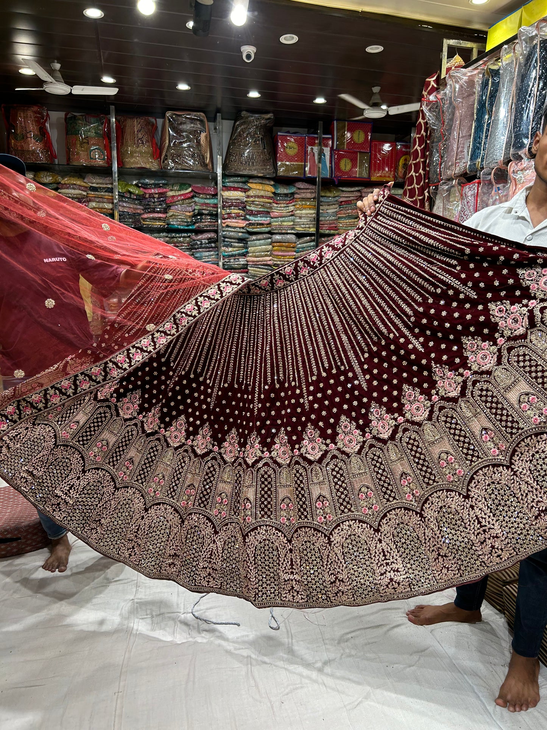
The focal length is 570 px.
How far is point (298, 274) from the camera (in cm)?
281.2
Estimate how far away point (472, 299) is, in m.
2.522
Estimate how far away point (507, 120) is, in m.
3.466
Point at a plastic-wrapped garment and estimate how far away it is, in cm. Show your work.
Position in the image: (503, 110)
Edges: (493, 167), (512, 43)
Apparent size = √((512 - 493)² + (167 - 43)²) = 125 px
Real size ≈ 77.2 cm
Depth = focal length × real size / apparent size = 570 × 77.2 / 125 = 352.0 cm
